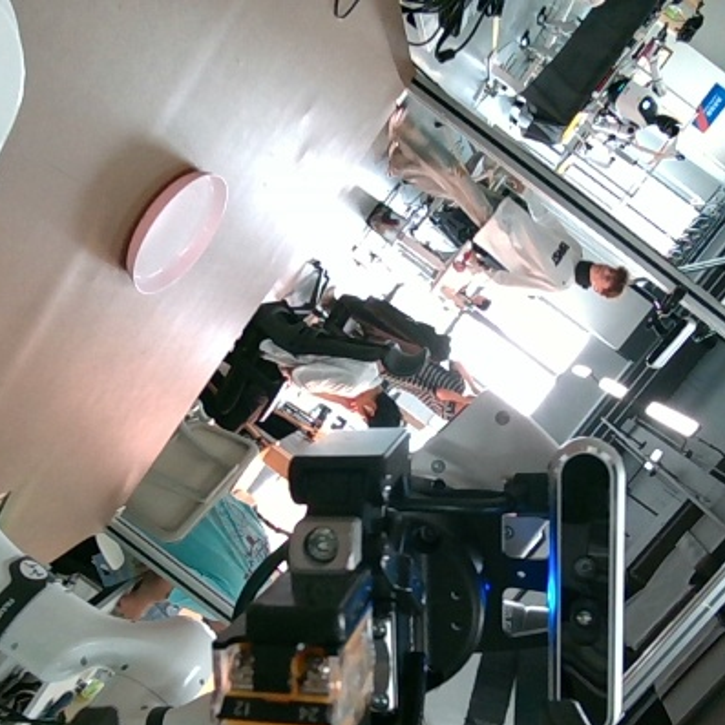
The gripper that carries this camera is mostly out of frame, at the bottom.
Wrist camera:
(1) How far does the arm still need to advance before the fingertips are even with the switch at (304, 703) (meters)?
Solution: around 0.030 m
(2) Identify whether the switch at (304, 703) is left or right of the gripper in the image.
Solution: left
